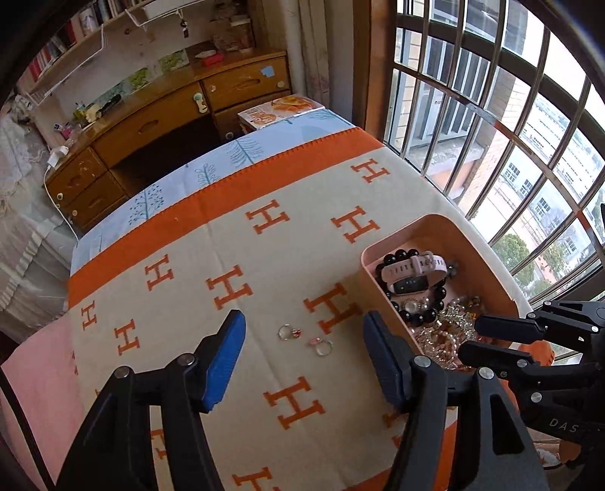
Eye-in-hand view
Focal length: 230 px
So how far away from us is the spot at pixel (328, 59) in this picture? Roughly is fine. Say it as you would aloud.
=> six hundred sixty-one millimetres
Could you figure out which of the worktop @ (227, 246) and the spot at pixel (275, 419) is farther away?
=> the worktop @ (227, 246)
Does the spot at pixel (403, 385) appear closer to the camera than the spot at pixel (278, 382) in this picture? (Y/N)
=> Y
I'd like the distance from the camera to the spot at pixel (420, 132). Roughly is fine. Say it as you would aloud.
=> one thousand seventy-three millimetres
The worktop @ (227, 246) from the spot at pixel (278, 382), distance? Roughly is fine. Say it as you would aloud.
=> one hundred seventy-six millimetres
